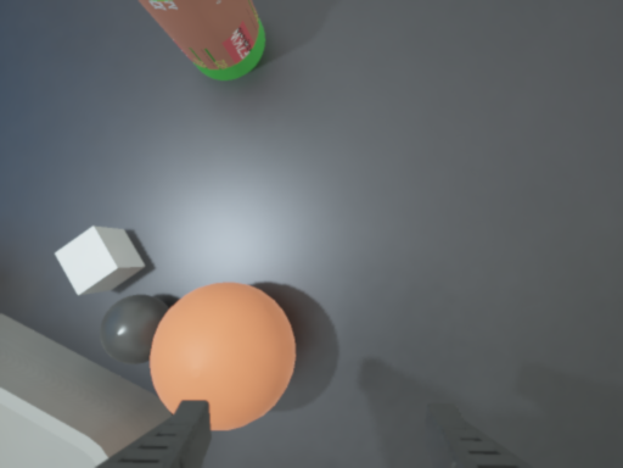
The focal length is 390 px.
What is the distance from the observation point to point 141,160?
0.836 feet

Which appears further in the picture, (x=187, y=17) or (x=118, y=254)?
(x=118, y=254)

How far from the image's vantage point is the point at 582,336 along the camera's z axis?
21.4 centimetres

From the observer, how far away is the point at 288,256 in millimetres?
238

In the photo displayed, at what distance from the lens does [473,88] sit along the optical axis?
229 millimetres

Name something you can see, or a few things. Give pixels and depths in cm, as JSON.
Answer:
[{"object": "block", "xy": [99, 260], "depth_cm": 22.4}, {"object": "ball", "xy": [224, 352], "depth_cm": 16.9}]

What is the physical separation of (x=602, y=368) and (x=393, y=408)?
116 mm

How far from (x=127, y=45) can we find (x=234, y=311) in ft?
0.663

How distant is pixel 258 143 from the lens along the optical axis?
24.5 cm

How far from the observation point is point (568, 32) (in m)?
0.224

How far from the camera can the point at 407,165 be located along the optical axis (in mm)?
232

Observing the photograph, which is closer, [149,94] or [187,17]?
[187,17]

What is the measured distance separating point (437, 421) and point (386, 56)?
20.5 centimetres

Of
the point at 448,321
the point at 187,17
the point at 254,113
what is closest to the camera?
the point at 187,17

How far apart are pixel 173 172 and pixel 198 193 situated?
22mm

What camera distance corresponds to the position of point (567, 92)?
22.2 centimetres

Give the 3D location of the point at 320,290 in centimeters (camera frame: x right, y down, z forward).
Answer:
(0.6, 3.4, 23.5)

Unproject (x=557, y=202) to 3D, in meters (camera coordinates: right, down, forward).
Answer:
(0.140, -0.018, 0.220)
